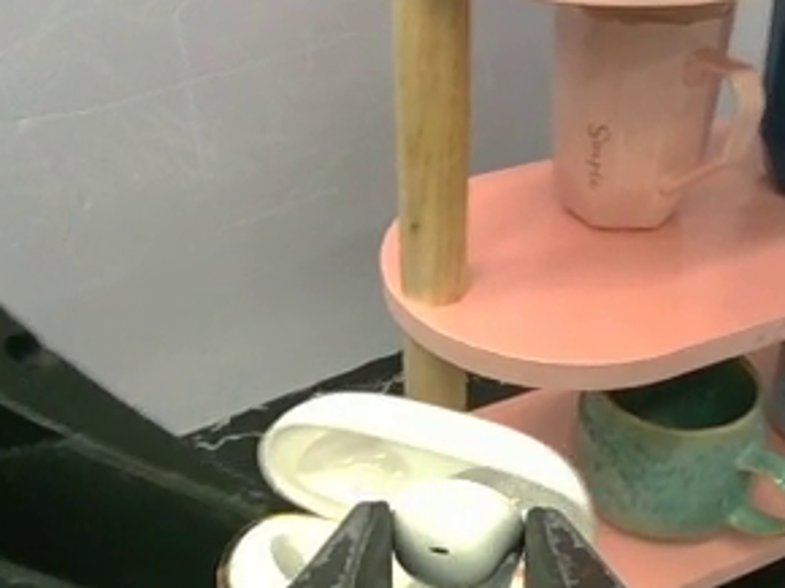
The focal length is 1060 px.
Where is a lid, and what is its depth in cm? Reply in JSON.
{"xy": [345, 448], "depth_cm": 16.6}
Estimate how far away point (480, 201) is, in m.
0.55
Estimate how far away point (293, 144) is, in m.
0.68
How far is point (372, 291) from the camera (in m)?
0.78
